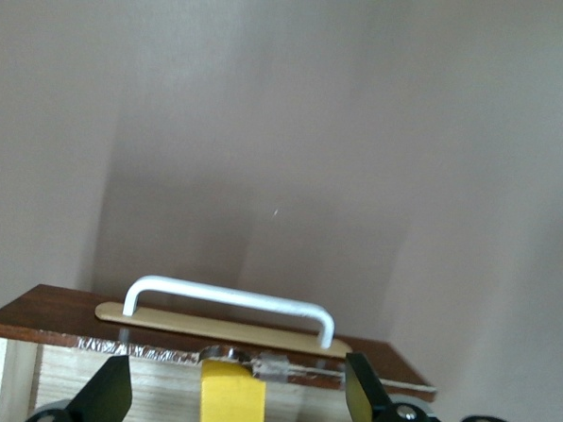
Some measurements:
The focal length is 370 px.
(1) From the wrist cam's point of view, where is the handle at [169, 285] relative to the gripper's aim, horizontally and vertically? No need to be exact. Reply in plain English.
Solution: 0.06 meters left and 0.00 meters up, roughly.
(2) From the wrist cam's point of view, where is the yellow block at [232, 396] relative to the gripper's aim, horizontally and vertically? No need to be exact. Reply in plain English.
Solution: 0.01 meters left and 0.08 meters down, roughly.
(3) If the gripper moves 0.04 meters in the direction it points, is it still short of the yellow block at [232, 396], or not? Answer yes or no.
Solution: Yes
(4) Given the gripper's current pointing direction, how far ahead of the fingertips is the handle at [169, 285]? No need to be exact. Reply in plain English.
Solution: About 0.11 meters along the axis.
